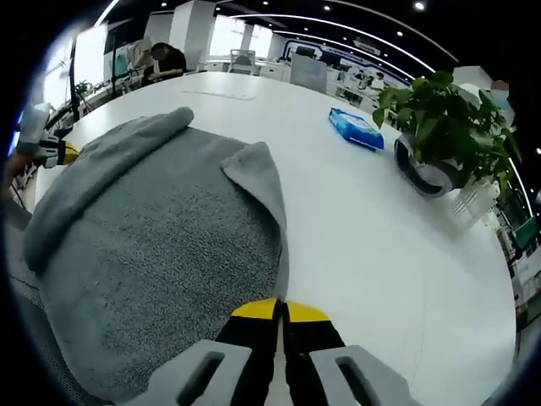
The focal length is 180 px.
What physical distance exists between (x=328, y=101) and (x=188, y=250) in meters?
0.785

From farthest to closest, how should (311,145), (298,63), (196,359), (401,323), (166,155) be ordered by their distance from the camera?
1. (298,63)
2. (311,145)
3. (166,155)
4. (401,323)
5. (196,359)

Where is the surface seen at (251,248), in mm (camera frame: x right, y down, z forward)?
(-20, 25, 136)

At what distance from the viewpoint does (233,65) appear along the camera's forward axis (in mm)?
2039

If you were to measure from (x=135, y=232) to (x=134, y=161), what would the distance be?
0.120 metres

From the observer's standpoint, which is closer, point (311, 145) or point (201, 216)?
point (201, 216)

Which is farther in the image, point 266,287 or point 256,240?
point 256,240

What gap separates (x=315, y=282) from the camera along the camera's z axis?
0.424 ft

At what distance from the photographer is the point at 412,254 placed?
0.169 metres

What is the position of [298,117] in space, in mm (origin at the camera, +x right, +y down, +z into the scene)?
(52, -237, 378)

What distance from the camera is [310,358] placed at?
0.181 feet

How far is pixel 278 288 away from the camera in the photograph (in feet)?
0.393

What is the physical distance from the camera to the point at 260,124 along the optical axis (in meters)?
0.301

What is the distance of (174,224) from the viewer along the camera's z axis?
134 millimetres

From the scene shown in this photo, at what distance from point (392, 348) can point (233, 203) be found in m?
0.196

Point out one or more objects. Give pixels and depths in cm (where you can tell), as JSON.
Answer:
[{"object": "blue packet", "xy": [356, 126], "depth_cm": 33.7}, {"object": "table", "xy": [381, 254], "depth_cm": 16.0}, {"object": "towel", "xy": [161, 228], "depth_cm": 12.8}, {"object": "potted plant", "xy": [435, 126]}]

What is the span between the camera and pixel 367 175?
260mm

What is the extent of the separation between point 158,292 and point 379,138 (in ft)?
1.539
